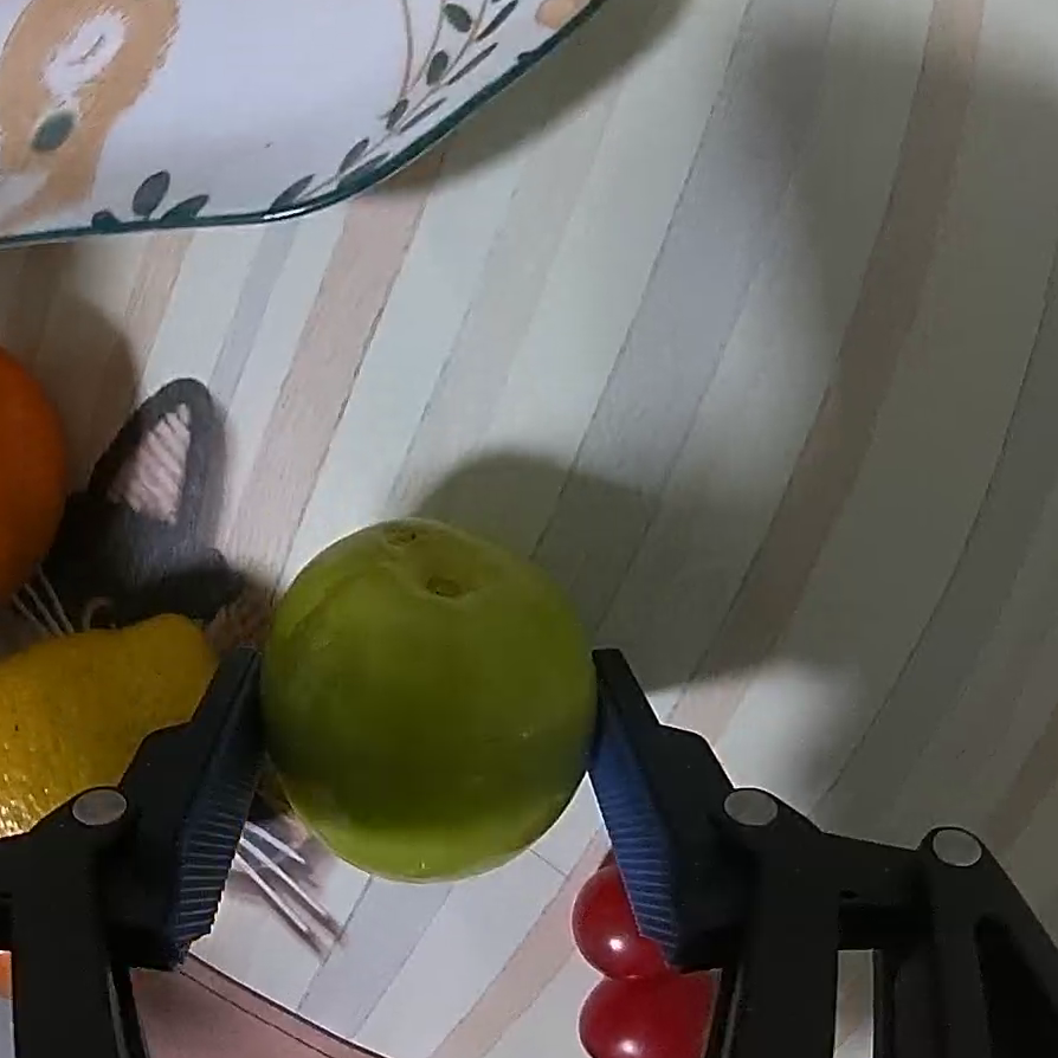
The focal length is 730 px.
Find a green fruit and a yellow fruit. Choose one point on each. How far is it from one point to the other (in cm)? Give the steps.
Green fruit: pixel (428, 681), depth ≈ 8.6 cm
Yellow fruit: pixel (55, 718), depth ≈ 11.0 cm
Difference in the image plane ≈ 6.6 cm
Depth difference = 11.0 - 8.6 = 2.4 cm
Total distance = √(difference in the image plane² + depth difference²) = √(6.6² + 2.4²) = 7.0 cm
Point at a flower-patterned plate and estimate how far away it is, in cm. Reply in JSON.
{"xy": [199, 56], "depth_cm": 13.3}
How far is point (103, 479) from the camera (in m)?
0.158
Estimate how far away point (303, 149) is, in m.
0.120
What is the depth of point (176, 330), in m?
0.149
